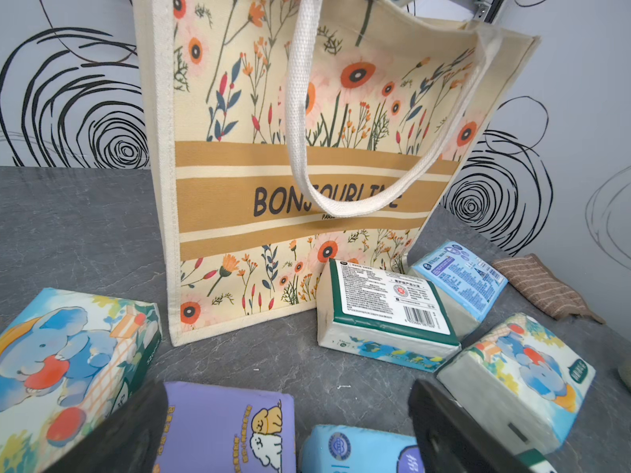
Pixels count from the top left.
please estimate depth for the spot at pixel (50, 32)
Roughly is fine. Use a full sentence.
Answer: In this image, the depth of the spot at pixel (50, 32) is roughly 35 centimeters.
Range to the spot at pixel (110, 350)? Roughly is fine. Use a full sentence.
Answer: Along the camera's viewing axis, the spot at pixel (110, 350) is 18 centimeters out.
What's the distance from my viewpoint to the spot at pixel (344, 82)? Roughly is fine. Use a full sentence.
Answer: From the lens, the spot at pixel (344, 82) is about 24 centimeters away.
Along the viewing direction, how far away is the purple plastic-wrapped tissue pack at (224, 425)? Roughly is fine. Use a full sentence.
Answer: The purple plastic-wrapped tissue pack at (224, 425) sits 17 centimeters from the camera.
